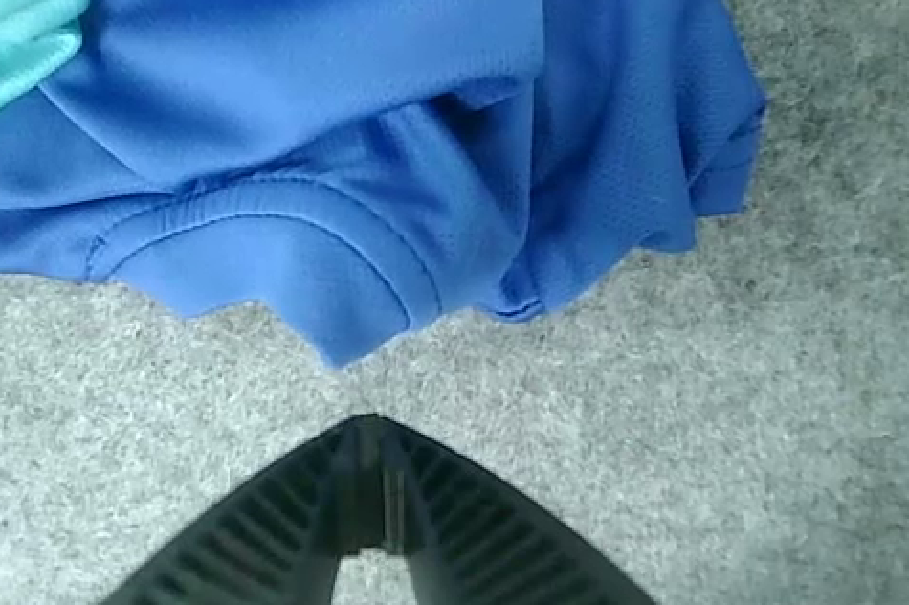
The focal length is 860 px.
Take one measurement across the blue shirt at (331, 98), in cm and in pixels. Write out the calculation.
Real size ≈ 15.3 cm
Edges: (23, 98), (764, 98)
Size in the image = 764 - 23 = 741 px
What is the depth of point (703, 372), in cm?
19.4
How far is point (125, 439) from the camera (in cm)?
21.4
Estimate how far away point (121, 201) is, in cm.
19.0
